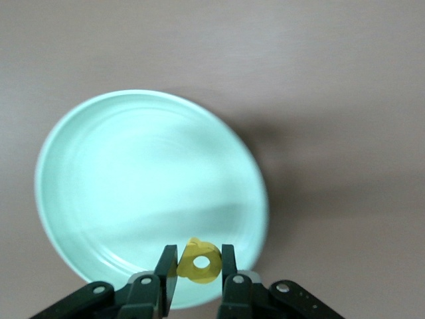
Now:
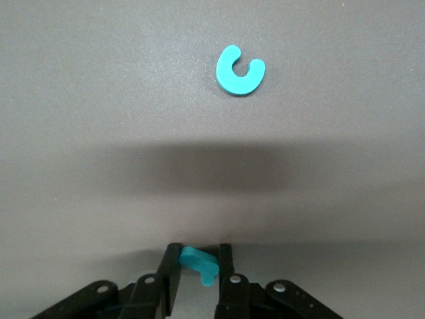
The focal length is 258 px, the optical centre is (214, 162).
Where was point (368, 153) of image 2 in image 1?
out of view
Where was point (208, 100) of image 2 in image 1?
out of view
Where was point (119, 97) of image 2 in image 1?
out of view
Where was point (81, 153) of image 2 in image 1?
out of view
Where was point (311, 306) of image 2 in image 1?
on the gripper
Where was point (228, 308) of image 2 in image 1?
on the gripper
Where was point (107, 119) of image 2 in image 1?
out of view
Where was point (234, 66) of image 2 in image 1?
out of view
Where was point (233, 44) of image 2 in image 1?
out of view
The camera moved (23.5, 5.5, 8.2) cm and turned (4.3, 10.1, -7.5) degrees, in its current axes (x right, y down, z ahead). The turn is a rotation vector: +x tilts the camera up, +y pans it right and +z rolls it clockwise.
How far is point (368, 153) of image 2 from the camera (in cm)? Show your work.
Match in image 1: out of view, so can't triangulate
Estimated depth ≈ 14.7 cm
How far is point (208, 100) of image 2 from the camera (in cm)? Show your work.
Match in image 1: out of view, so can't triangulate
Estimated depth ≈ 14.1 cm
